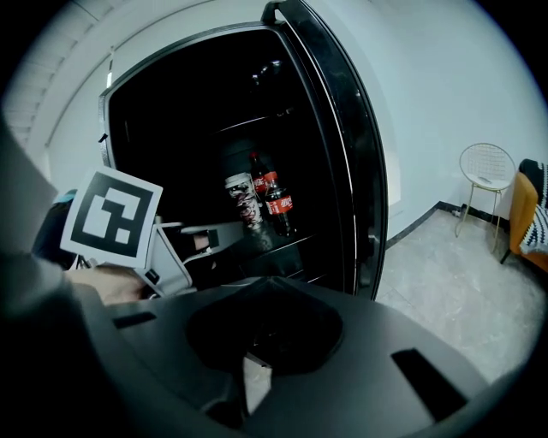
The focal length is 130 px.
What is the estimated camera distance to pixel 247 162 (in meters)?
0.42

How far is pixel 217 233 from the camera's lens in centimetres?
13.7

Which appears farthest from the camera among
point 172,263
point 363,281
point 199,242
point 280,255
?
point 280,255

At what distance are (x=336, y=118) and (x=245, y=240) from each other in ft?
1.39

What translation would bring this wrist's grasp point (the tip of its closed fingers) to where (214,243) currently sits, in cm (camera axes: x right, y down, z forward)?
(-5.9, -2.4, 2.6)

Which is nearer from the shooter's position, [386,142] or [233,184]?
[233,184]

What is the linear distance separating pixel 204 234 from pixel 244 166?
35.6cm

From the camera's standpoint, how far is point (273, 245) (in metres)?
0.47

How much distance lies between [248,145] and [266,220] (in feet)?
0.87

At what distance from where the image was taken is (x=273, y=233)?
1.521ft

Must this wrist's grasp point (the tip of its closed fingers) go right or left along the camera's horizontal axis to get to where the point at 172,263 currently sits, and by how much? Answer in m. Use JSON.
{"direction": "left", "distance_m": 0.073}

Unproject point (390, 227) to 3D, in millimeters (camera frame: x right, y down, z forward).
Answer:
(847, 81, 761)

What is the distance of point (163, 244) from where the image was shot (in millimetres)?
80

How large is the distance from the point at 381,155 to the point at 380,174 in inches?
0.95

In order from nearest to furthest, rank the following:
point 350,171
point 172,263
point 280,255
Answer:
point 172,263, point 350,171, point 280,255

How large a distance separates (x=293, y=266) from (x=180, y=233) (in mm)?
487

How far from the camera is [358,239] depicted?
0.655 feet

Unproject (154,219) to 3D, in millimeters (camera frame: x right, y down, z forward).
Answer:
(-94, 2, 80)

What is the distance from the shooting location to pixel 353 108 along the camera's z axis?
0.11 metres

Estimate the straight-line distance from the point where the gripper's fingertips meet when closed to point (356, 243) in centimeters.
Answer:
18.0

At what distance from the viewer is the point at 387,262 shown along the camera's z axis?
75.7 cm

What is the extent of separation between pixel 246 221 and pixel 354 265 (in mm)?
337

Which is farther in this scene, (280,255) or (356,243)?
(280,255)

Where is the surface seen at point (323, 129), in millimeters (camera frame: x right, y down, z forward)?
(69, -123, 155)

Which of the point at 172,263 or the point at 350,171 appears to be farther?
the point at 350,171

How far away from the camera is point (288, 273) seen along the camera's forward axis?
20.32 inches

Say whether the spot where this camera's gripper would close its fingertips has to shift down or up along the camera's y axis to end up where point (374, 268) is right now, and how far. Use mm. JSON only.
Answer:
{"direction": "down", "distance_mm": 38}
